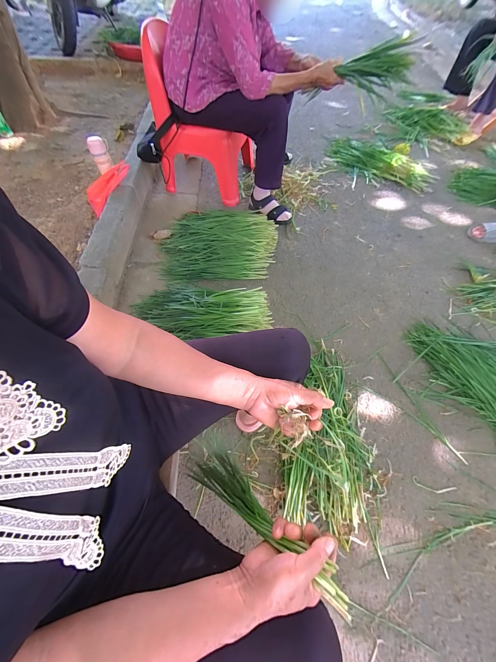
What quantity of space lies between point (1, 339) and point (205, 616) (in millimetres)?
319

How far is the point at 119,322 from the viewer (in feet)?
1.053

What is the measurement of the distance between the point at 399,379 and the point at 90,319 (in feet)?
2.962

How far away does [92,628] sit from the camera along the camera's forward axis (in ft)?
0.791

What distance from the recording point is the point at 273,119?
0.922 m

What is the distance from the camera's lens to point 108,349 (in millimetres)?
309

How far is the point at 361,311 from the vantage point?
998 mm

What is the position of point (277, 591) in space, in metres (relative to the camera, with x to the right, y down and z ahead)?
(0.032, 0.275, 0.276)

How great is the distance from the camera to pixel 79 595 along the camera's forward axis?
27.7 centimetres

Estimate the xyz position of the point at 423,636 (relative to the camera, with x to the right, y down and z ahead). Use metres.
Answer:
(0.382, 0.665, 0.570)

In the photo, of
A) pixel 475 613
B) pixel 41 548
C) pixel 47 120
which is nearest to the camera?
pixel 41 548

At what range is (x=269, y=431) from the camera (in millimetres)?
766

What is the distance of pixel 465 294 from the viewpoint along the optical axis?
3.436ft

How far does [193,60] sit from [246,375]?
1.227m

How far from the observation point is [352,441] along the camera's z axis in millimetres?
730

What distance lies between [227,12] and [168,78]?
308 mm

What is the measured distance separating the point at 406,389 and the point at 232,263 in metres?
0.772

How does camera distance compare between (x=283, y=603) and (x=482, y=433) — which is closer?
(x=283, y=603)

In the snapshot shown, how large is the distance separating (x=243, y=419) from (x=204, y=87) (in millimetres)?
1155

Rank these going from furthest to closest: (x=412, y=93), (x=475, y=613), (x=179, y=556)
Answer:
(x=412, y=93) → (x=475, y=613) → (x=179, y=556)

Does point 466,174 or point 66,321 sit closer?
point 66,321

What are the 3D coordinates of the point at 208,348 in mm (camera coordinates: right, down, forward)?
(-63, 29, 421)

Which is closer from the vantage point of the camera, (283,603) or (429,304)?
(283,603)
